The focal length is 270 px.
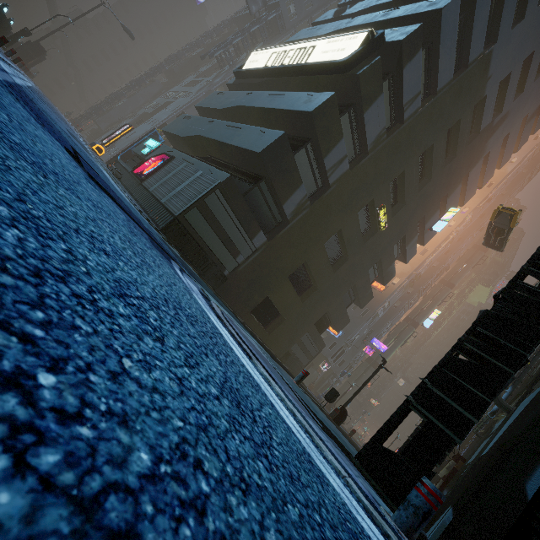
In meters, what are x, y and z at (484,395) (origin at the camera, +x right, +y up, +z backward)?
(3.56, -2.08, -4.48)

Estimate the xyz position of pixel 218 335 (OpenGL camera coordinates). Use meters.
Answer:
(-0.53, -0.68, -2.81)

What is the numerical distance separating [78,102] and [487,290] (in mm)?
116340

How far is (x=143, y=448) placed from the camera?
58 centimetres

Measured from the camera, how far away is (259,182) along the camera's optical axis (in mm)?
12102

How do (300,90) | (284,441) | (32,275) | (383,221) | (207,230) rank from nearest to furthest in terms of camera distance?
1. (32,275)
2. (284,441)
3. (207,230)
4. (300,90)
5. (383,221)

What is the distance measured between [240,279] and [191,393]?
1266cm

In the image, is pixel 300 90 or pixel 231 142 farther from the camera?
pixel 300 90

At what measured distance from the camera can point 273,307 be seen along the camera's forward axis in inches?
678

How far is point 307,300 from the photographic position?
59.1ft

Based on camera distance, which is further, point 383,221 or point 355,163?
point 383,221

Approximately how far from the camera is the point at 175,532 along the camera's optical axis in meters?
0.48

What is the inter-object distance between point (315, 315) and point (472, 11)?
769 inches

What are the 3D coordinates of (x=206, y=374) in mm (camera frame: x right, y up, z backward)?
(-326, -533, -1381)

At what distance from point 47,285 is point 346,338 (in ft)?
115

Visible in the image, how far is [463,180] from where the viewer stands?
24.2m

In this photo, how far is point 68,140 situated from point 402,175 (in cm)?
1818

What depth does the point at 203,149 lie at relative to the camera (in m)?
16.0

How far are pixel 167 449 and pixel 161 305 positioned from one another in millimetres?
1158

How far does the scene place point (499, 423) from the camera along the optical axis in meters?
9.38

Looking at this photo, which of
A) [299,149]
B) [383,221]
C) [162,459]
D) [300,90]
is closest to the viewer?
[162,459]

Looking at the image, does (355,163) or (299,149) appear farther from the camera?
(355,163)

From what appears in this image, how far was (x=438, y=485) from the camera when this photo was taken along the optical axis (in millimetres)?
10625
